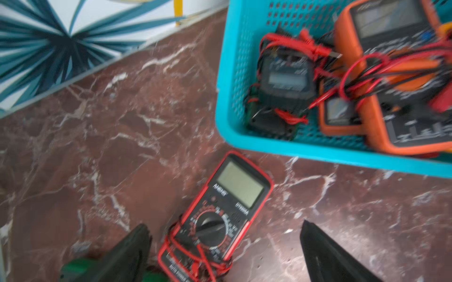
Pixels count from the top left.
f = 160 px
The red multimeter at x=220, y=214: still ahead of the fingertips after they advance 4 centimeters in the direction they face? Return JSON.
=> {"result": true}
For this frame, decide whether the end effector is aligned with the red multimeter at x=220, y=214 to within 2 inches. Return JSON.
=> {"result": false}
